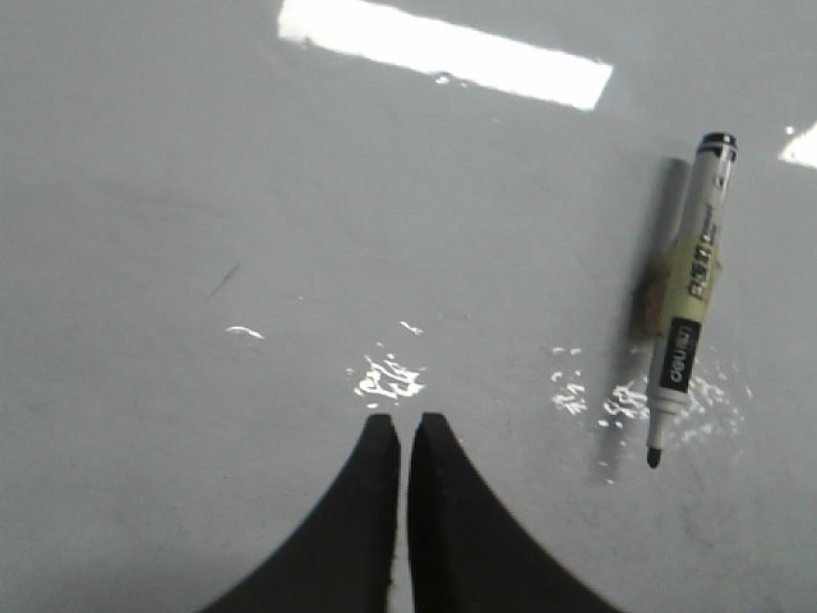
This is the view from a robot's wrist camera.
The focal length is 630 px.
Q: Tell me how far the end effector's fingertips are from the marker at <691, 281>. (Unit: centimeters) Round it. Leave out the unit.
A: 17
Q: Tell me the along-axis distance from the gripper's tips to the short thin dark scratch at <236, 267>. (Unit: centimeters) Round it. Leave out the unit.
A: 11
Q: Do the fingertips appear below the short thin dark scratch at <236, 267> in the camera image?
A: Yes
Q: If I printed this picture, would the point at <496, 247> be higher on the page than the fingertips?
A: Yes
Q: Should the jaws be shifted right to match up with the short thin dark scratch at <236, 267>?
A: No
